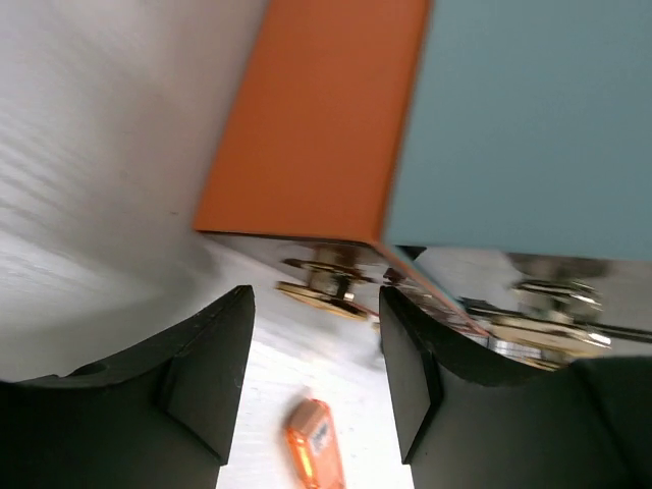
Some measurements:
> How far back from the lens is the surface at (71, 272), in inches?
The surface at (71, 272) has a depth from the camera of 4.4 in.
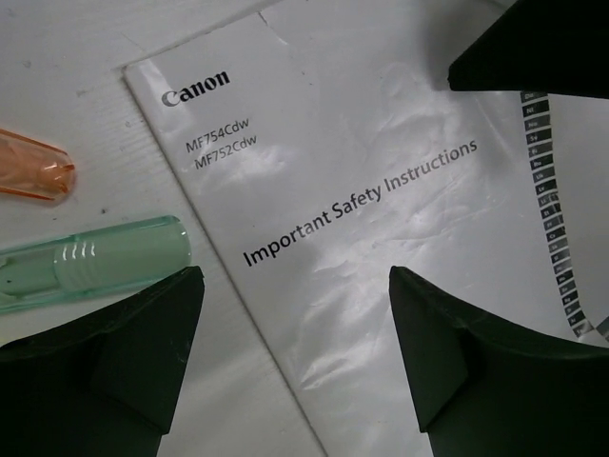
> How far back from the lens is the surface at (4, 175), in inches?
The surface at (4, 175) has a depth from the camera of 5.2 in.
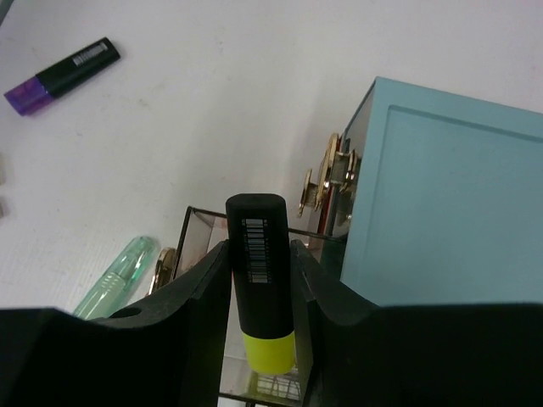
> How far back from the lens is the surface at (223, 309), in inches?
The surface at (223, 309) has a depth from the camera of 4.7 in.
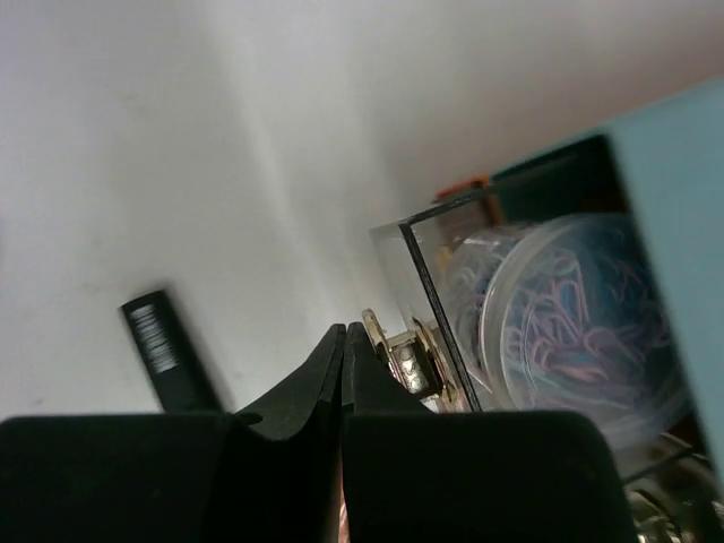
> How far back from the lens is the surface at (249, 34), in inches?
The surface at (249, 34) has a depth from the camera of 8.7 in.
